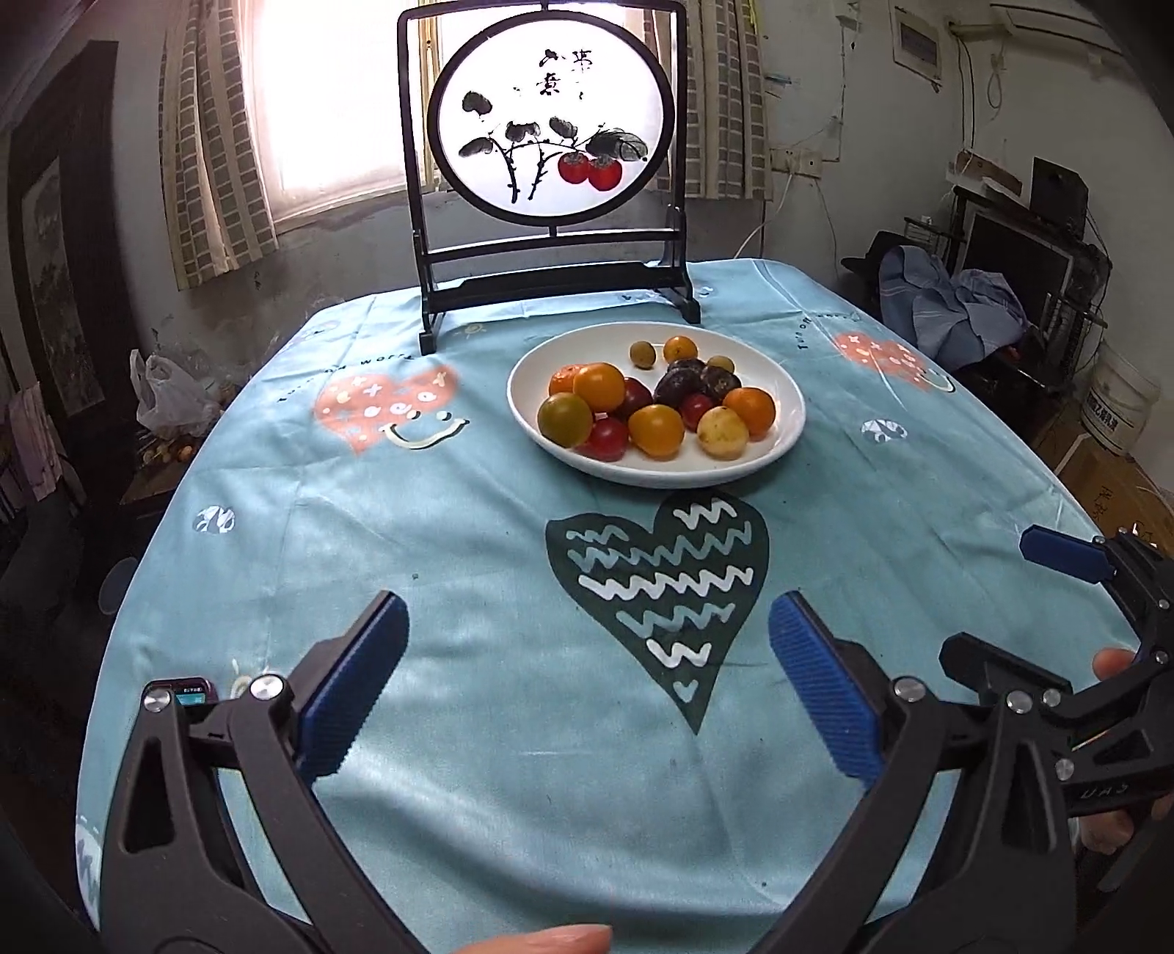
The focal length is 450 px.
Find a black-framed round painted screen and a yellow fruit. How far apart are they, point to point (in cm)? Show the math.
Black-framed round painted screen: pixel (551, 133), depth ≈ 44.2 cm
Yellow fruit: pixel (723, 434), depth ≈ 32.1 cm
Gap across the image ≈ 41.0 cm
Depth gap = 44.2 - 32.1 = 12.1 cm
Straight-line distance = sqrt(gap across the image^2 + depth gap^2) = sqrt(41.0^2 + 12.1^2) = 42.7 cm
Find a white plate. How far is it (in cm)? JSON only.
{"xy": [789, 412], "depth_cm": 35.8}
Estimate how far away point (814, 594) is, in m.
0.25
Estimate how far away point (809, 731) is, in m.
0.18
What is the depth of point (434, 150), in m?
0.45
